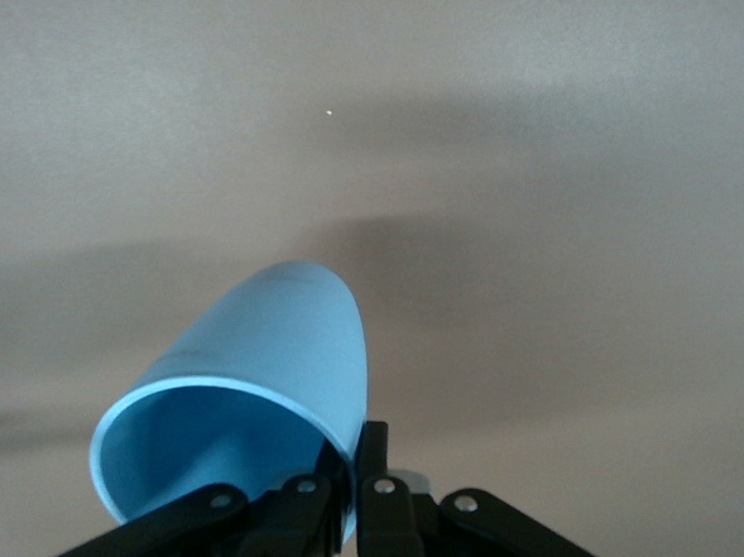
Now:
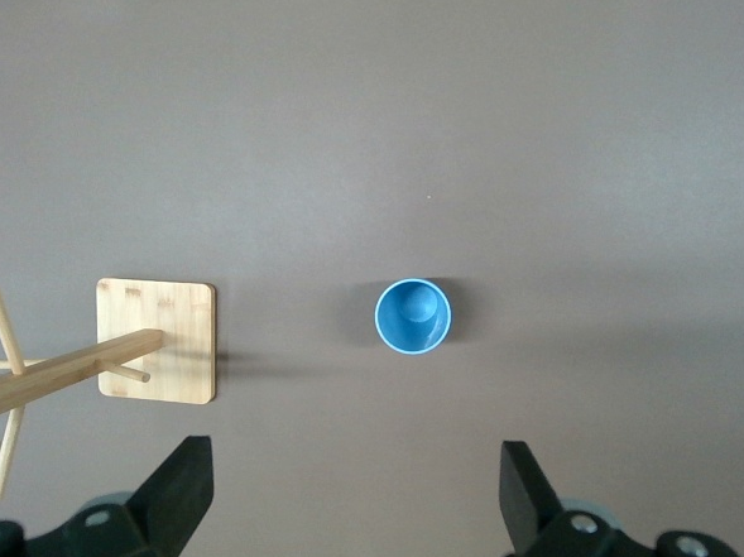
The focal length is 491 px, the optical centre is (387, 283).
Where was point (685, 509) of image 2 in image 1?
[657, 517]
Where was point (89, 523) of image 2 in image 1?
on the gripper
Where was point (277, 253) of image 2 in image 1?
[25, 229]
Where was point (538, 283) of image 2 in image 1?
[512, 261]
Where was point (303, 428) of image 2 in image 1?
hidden
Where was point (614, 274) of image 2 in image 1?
[619, 242]
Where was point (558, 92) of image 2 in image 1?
out of view
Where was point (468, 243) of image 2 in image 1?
[402, 199]
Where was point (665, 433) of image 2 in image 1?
[650, 441]
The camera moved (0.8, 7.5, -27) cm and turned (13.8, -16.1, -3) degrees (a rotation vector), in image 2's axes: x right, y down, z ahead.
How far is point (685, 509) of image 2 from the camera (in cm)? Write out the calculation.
In image 1: (657, 517)
Lens distortion: small
Without the rotation = (657, 517) rotated by (-13.8, 16.1, 3) degrees = (941, 807)
Disparity in y = 807 - 509 = 298 px
Pixels from centre = 807 - 283 = 524 px
Depth = (focal length · move down - pixels from centre · move ahead) / disparity = (491 · 7.5 - 524 · (-27)) / 298 = (3682.5 - (-14148)) / 298 = 17830.5 / 298 = 59.8 cm
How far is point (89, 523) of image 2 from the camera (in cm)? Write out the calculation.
In image 1: it moves with the camera, so can't triangulate
Depth by eye ≈ 10.3 cm
